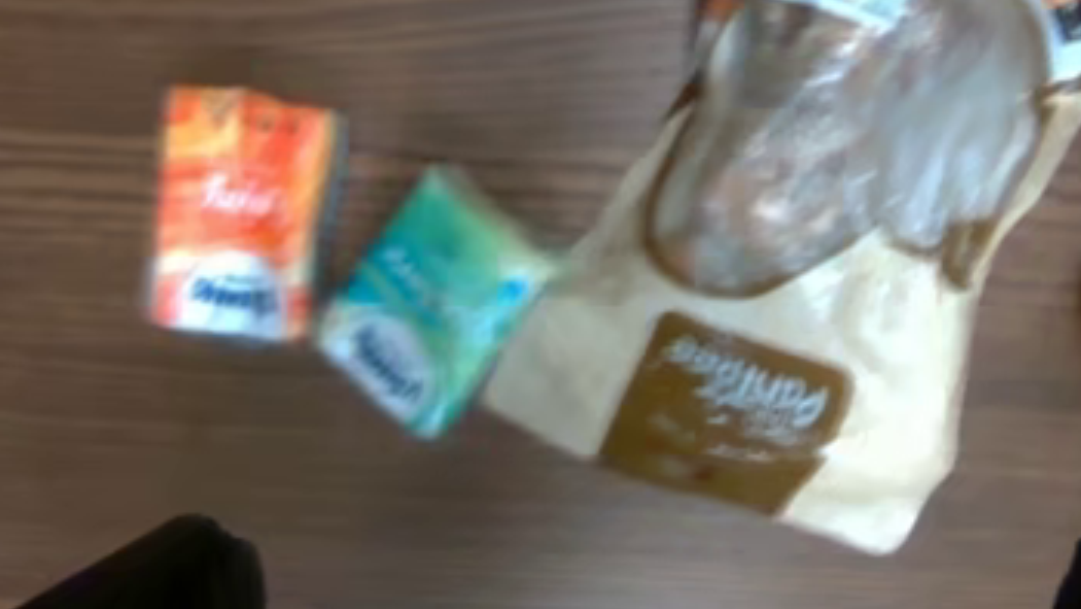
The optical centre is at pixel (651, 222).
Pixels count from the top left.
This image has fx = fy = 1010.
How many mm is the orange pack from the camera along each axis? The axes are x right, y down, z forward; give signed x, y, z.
(-124, -19, 312)
